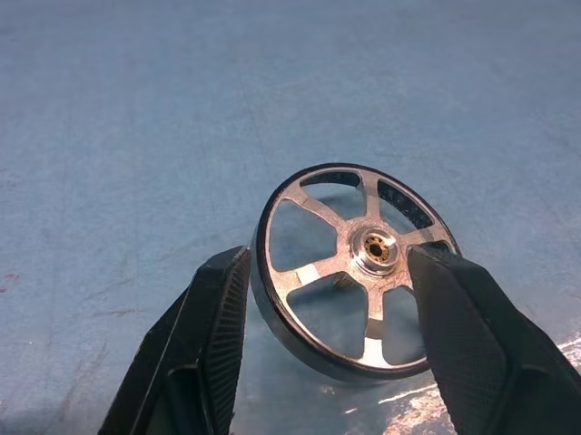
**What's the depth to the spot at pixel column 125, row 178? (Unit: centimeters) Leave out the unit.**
19.9

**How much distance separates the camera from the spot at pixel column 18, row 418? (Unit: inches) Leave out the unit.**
5.4

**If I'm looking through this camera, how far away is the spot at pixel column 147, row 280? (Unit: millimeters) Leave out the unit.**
167

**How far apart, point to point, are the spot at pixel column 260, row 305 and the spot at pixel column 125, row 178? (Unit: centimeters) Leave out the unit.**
11.9

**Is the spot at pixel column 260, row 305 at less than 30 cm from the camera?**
Yes

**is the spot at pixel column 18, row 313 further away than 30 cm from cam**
No

